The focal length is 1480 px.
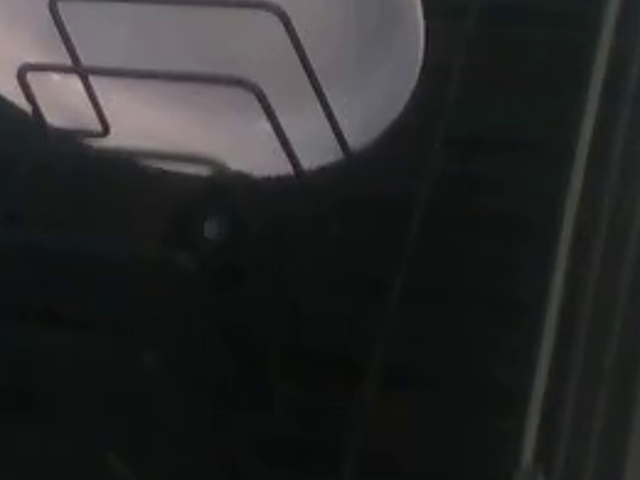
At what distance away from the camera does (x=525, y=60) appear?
52.4cm

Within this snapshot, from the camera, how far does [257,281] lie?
1.622 ft

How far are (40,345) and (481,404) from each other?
0.15m

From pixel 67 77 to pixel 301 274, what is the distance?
0.366ft

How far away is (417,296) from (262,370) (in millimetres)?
55

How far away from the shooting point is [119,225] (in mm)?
517

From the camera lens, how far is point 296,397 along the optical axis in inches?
18.33

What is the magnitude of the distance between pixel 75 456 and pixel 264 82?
0.450 ft

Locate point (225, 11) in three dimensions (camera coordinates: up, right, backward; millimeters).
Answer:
(75, -31, -482)

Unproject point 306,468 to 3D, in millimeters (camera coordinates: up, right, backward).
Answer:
(-68, -4, -451)

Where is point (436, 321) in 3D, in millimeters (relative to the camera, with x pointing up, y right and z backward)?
(-25, 36, -469)

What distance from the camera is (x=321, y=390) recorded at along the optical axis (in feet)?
1.53

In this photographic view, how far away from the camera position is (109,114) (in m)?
0.52

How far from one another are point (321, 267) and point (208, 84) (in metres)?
0.08

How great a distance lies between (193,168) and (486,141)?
103mm

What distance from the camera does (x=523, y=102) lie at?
513mm

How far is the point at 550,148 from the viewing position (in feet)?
1.64

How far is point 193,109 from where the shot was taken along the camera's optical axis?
0.52 m
